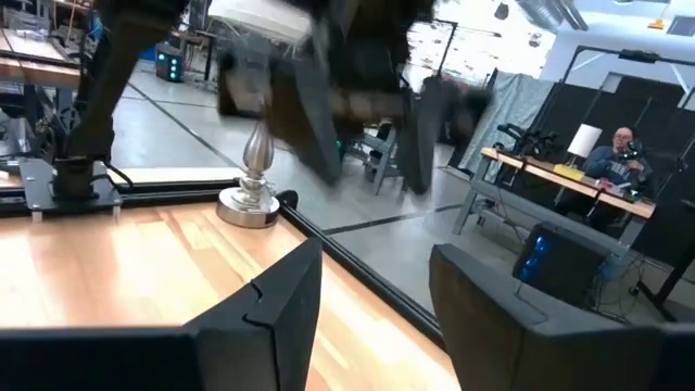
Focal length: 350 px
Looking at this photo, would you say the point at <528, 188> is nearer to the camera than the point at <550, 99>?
yes

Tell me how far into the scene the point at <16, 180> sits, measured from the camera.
approximately 0.61m

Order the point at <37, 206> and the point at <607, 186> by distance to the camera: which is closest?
the point at <37, 206>

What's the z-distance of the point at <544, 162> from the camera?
approximately 2.99m

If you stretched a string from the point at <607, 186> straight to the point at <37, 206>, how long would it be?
approximately 3.38m

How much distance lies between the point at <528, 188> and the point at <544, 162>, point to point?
approximately 0.26m

